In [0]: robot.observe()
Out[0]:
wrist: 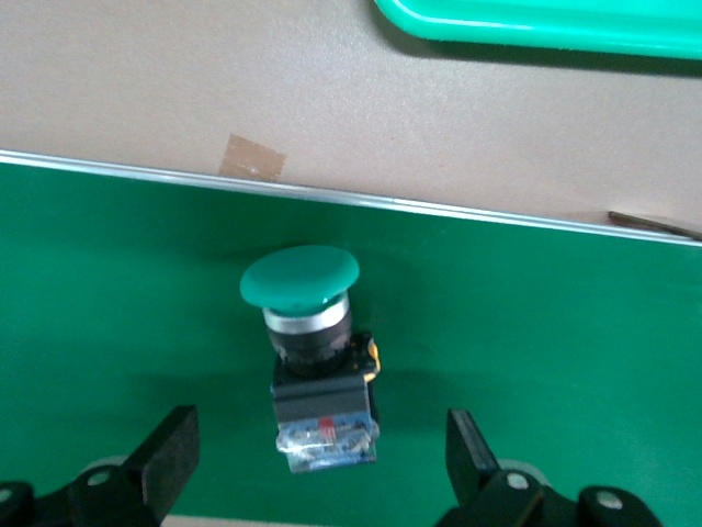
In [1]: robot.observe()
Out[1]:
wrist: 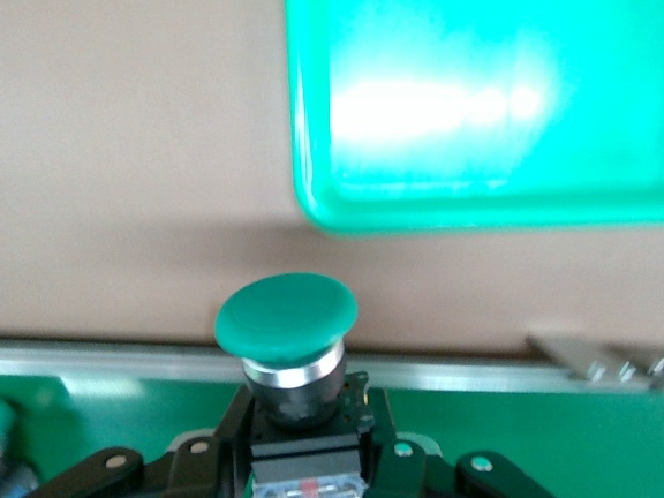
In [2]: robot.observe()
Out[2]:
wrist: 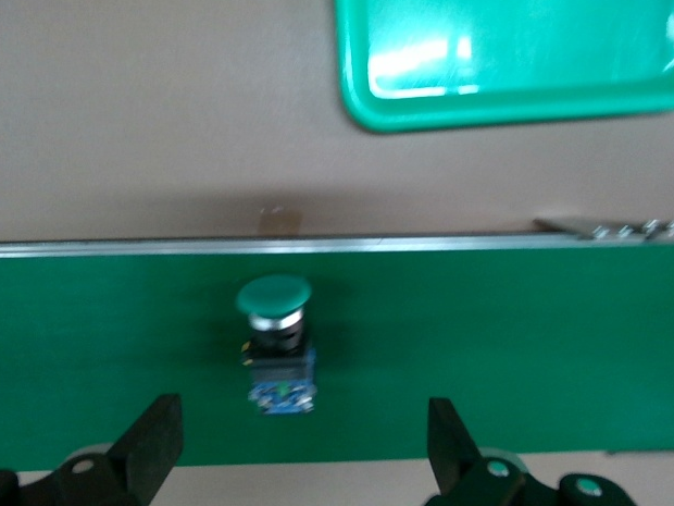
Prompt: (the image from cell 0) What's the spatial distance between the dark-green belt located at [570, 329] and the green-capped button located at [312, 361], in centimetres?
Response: Just about 10.3 cm.

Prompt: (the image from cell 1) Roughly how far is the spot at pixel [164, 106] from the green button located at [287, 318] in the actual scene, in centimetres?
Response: Straight line: 19.5 cm.

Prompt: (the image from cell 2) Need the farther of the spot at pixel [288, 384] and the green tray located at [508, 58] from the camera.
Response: My answer is the green tray located at [508, 58].

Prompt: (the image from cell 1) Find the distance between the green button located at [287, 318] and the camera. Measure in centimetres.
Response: Depth: 12.8 cm.

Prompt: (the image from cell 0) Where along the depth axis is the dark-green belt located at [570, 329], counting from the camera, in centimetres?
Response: It's roughly 16.7 cm from the lens.

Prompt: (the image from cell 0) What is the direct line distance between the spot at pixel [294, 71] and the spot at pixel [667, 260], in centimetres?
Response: Straight line: 17.9 cm.

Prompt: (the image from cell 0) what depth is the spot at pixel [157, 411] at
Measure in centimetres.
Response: 17.0 cm, roughly.

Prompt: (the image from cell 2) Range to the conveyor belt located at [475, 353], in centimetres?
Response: 26.3 cm, roughly.

